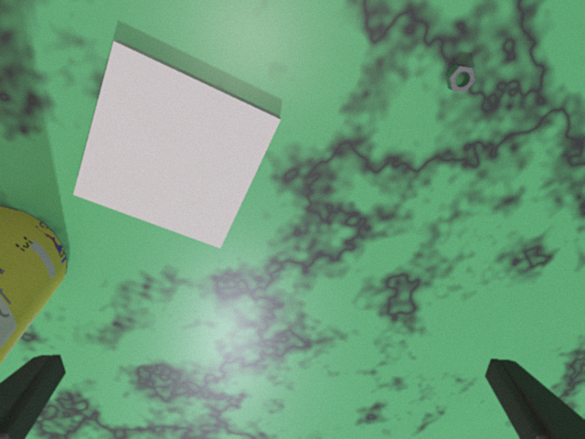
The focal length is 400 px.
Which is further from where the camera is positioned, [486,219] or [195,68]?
[486,219]

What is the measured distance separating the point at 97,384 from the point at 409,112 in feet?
0.77

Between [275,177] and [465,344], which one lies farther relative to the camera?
[465,344]

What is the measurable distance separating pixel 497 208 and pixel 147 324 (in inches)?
7.71

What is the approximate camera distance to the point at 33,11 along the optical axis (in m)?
0.15

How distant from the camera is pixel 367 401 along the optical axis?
26.3 centimetres

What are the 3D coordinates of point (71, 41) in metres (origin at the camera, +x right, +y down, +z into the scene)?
(-0.085, -0.069, 0.154)

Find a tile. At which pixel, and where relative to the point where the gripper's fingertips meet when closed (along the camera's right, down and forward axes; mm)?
(172, 146), offset (-47, -69, 65)

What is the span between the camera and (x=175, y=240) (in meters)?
0.20

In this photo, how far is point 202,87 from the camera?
15.8 cm

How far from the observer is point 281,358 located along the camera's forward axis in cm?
24.0

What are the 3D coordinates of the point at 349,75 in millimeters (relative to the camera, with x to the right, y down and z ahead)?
(24, -60, 166)

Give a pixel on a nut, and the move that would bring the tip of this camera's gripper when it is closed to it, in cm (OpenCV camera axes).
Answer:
(466, 80), offset (7.7, -9.6, 6.3)

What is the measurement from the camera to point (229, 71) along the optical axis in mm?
162

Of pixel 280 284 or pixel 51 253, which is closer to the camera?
pixel 51 253

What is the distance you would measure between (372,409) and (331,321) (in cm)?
8.5

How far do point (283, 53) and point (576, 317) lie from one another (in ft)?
0.75

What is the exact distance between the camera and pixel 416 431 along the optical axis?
0.28 metres

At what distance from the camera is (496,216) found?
0.20 metres
